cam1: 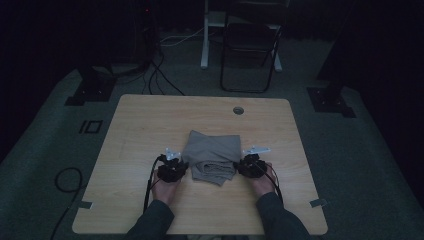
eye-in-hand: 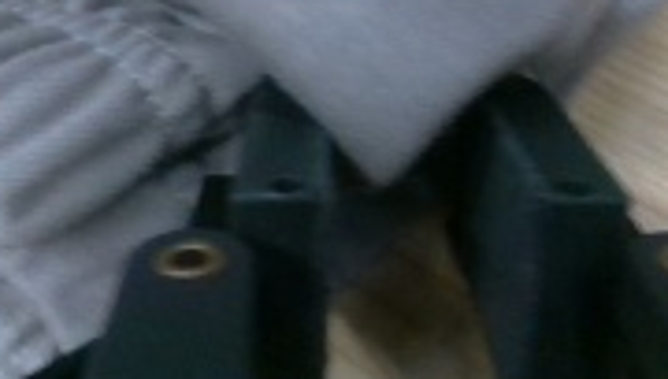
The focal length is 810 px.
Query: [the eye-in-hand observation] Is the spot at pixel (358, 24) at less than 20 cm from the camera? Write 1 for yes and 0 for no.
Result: 1
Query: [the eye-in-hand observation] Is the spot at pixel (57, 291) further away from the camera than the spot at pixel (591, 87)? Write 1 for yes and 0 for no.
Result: 0
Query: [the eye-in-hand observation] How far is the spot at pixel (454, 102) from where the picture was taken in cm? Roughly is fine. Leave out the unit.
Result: 9
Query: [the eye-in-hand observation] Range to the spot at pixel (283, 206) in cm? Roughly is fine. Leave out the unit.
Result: 7
